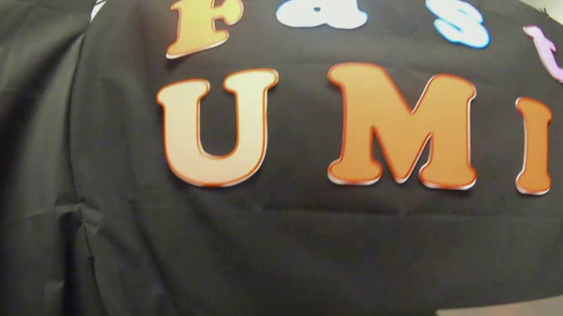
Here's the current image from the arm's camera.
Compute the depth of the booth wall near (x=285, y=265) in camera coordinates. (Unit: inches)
~23.9 in

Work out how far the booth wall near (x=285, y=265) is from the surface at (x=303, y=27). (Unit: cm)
~70.2 cm

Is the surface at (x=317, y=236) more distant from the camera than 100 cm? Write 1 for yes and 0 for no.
0

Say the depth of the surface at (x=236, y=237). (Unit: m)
~0.632 m

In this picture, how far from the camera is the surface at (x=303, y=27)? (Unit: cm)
~64.3 cm

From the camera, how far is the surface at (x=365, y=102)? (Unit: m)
~0.601 m

